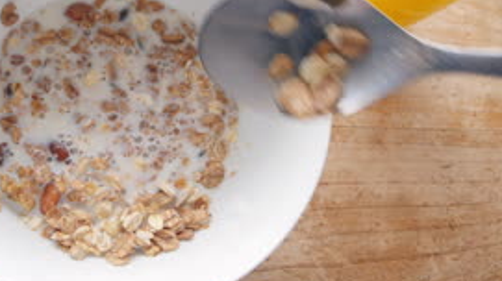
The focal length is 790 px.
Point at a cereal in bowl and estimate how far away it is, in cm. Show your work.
Position in the image: (102, 124)
Endpoints: (12, 2), (173, 250)
Size in pixels = √((173 − 12)² + (250 − 2)²) = 296 px
True size ≈ 11.9 cm
Depth = focal length × true size / size in pixels = 790 × 11.9 / 296 = 31.8 cm
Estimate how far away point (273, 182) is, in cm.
28.3
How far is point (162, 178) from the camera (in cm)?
30.9
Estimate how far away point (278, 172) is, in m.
0.283
